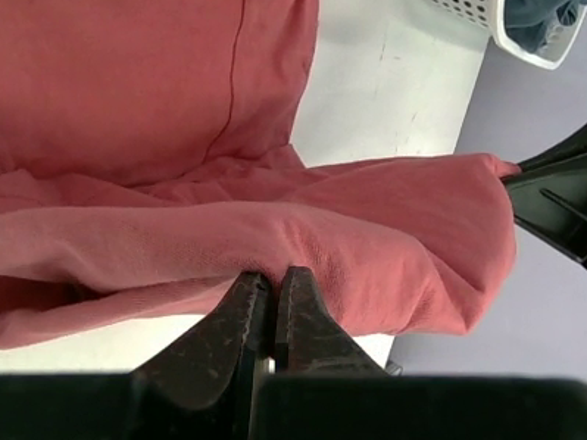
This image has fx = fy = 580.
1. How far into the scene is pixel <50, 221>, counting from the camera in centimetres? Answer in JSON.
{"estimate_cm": 18.5}
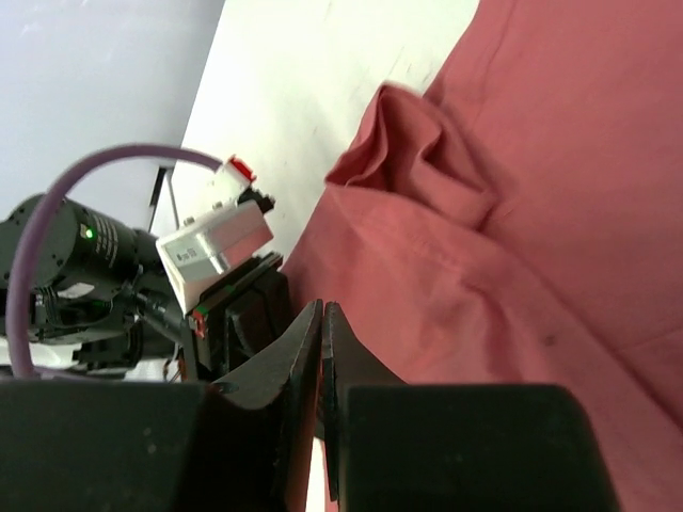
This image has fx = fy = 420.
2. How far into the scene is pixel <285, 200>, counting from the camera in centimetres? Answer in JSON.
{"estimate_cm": 37.3}
